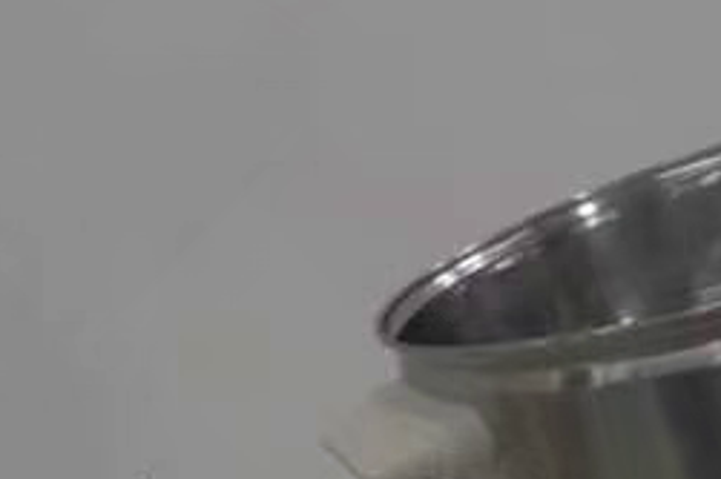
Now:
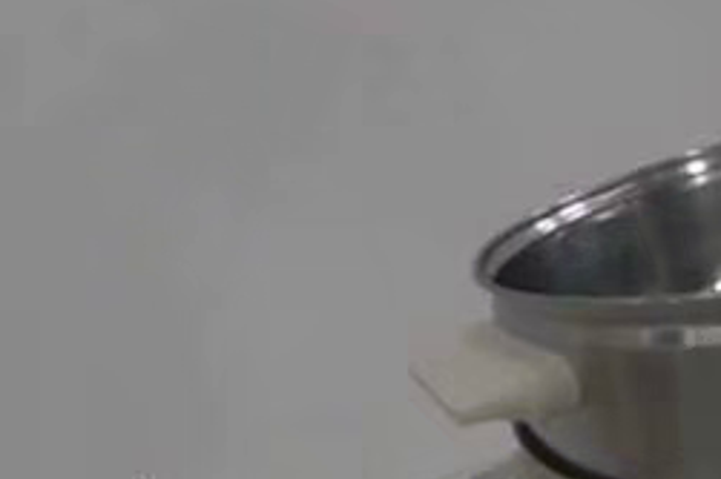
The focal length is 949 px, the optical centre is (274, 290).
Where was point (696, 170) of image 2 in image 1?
[587, 212]
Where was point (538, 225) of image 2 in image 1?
[438, 279]
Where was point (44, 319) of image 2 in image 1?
out of view
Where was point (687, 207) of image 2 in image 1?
[582, 251]
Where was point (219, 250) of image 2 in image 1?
[121, 335]
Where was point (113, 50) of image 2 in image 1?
out of view
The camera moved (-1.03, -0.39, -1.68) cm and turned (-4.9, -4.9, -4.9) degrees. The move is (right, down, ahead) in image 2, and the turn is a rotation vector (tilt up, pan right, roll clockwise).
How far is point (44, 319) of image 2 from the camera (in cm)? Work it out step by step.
Match in image 1: out of view, so can't triangulate
Estimated depth ~ 67.3 cm
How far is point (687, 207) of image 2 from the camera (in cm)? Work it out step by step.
Match in image 1: (582, 251)
Lens distortion: small
With the camera's turn undone = (582, 251) rotated by (4.9, 4.9, 4.9) degrees = (683, 198)
Parallax in y = 198 - 207 = -9 px, too small to triangulate
Estimated depth ~ 48.9 cm
